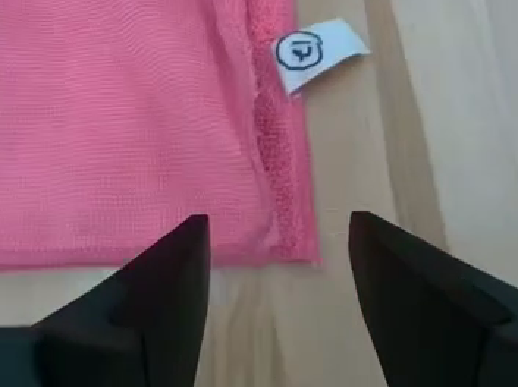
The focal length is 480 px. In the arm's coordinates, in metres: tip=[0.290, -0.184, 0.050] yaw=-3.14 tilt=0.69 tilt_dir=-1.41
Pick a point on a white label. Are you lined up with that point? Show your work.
White label: pixel (319, 46)
Where the gripper would land if lowered vertically: (285, 260)
Error right in the image ≈ 0.016 m
Error up in the image ≈ 0.076 m
Image right, in the arm's axes = (cos(yaw), sin(yaw)) = (cos(-3.14), sin(-3.14)) = (-1.000, -0.002)
Image up, in the arm's axes = (-sin(yaw), cos(yaw)) = (0.002, -1.000)
Move = error right × image right + error up × image up = 0.016 × (-1.000, -0.002) + 0.076 × (0.002, -1.000) = (-0.016, -0.076) m
Goal = tip + move = (0.290, -0.184) + (-0.016, -0.076) = (0.274, -0.260) m
Distance to move = √((-0.016)² + (-0.076)²) = 0.078 m
Lined up (within 0.02 m)? 0.078 ≥ 0.02, so no
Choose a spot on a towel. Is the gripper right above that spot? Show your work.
Towel: pixel (126, 123)
Where the gripper would land if lowered vertically: (285, 260)
Error right in the image ≈ -0.059 m
Error up in the image ≈ 0.053 m
Image right, in the arm's axes = (cos(yaw), sin(yaw)) = (cos(-3.14), sin(-3.14)) = (-1.000, -0.002)
Image up, in the arm's axes = (-sin(yaw), cos(yaw)) = (0.002, -1.000)
Move = error right × image right + error up × image up = -0.059 × (-1.000, -0.002) + 0.053 × (0.002, -1.000) = (0.059, -0.053) m
Goal = tip + move = (0.290, -0.184) + (0.059, -0.053) = (0.349, -0.237) m
Distance to move = √(0.059² + (-0.053)²) = 0.079 m
Lined up (within 0.02 m)? 0.079 ≥ 0.02, so no
